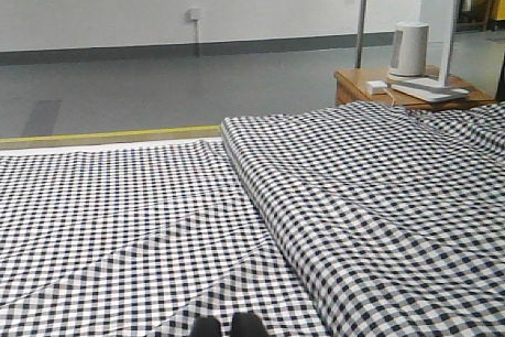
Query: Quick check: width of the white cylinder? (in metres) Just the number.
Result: 0.11
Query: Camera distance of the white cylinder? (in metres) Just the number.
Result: 1.96
